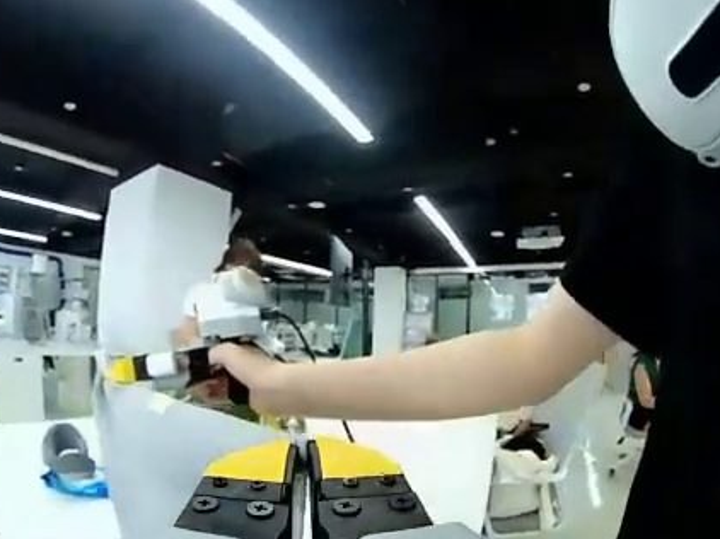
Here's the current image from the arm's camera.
1. which is deeper the spot at pixel [495, 162] or the towel at pixel [77, 486]
1: the towel at pixel [77, 486]
2: the spot at pixel [495, 162]
2: the spot at pixel [495, 162]
2. how far away is the towel at pixel [77, 486] from the spot at pixel [323, 493]
1: 29.3 inches
2: 44.1 inches
1: 29.3 inches
3. Give me the range from the camera to the spot at pixel [205, 29].
1: 19.7 inches
2: 37.9 inches
3: 140.8 inches
4: 73.1 inches
4: 73.1 inches
4. Measure how far the spot at pixel [205, 29] and the spot at pixel [514, 533] are from each other.
1: 40.7 inches
2: 119.6 inches
3: 69.8 inches
4: 23.8 inches
2: 119.6 inches
5. Identify the one closer to the camera: the spot at pixel [514, 533] or the spot at pixel [89, 14].
1: the spot at pixel [89, 14]
2: the spot at pixel [514, 533]
2: the spot at pixel [514, 533]
